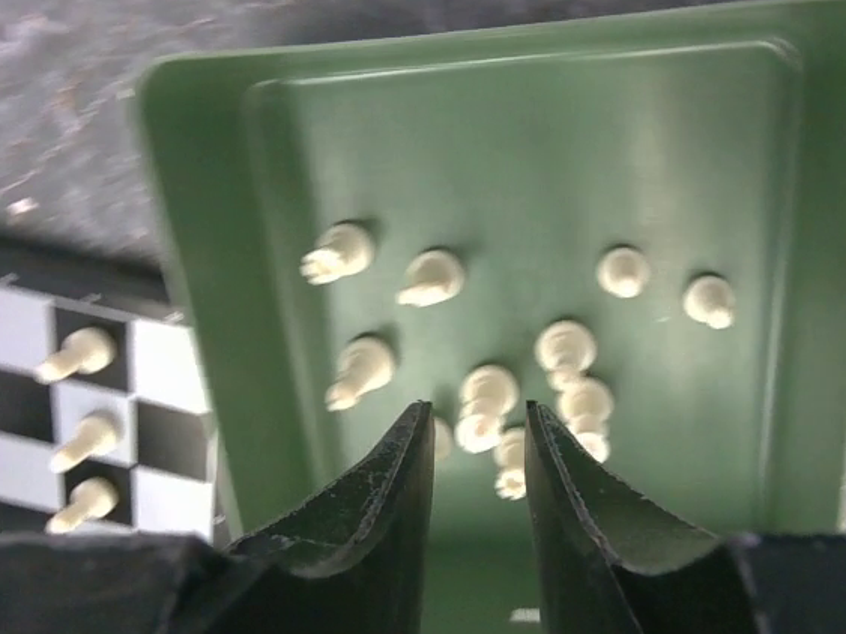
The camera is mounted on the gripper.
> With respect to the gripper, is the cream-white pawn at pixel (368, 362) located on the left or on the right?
left
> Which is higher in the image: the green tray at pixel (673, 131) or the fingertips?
the green tray at pixel (673, 131)
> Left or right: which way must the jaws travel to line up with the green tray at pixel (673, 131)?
right
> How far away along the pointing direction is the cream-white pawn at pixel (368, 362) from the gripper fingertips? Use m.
approx. 0.061 meters
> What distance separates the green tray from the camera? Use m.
approx. 0.202 meters
